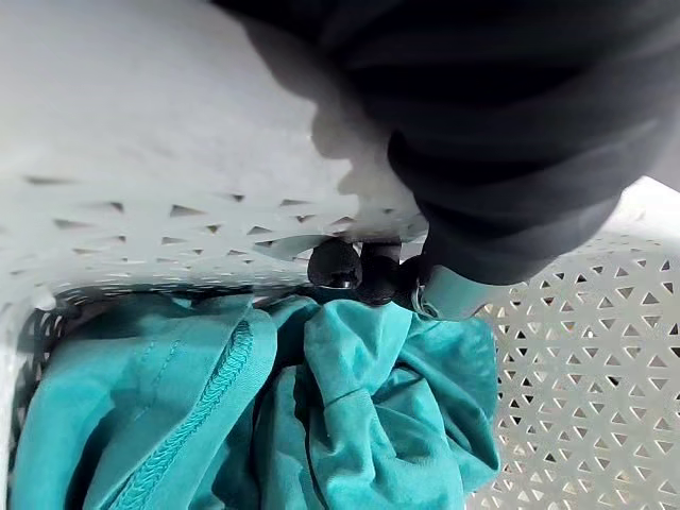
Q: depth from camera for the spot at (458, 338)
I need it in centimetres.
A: Around 18.8 centimetres.
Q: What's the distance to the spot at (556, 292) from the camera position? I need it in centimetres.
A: Approximately 20.5 centimetres.
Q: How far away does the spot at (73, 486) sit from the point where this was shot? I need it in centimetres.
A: That's 9.9 centimetres.
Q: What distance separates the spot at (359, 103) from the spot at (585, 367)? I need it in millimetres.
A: Straight line: 221 millimetres.
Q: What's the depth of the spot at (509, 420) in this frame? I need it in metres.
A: 0.220 metres from the camera.
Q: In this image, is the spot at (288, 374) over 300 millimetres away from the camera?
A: no
